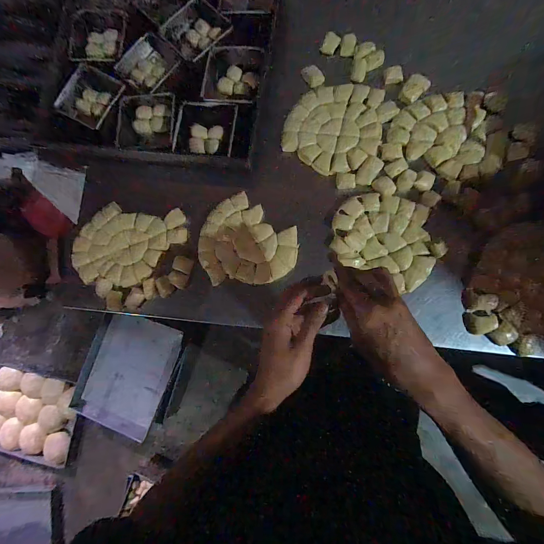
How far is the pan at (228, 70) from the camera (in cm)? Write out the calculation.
Endpoints: (203, 75), (263, 75)
Actual size ≈ 12.2 cm
Size in the image = 263 − 203 = 60 px
Focal length ≈ 280 px
Depth = focal length × actual size / size in the image = 280 × 12.2 / 60 = 56.9 cm
